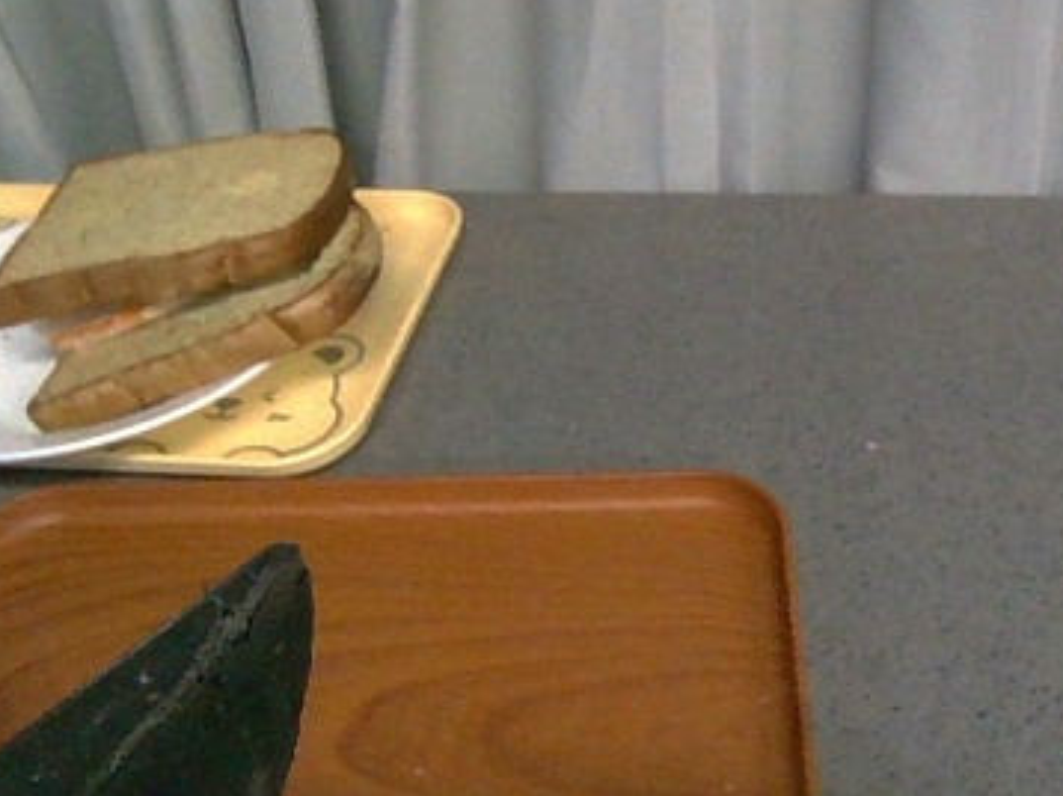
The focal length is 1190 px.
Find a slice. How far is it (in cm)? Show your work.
Location: (206, 215)
Edge pixels: (9, 252), (351, 191)
Size in the image = sqrt((351 - 9)**2 + (252 - 191)**2) = 347 px
Physical size ~ 14.5 cm
Depth = focal length * physical size / size in the image = 1190 * 14.5 / 347 = 49.7 cm
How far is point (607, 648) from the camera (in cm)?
39.9
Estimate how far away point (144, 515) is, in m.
0.459
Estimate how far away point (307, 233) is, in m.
0.477
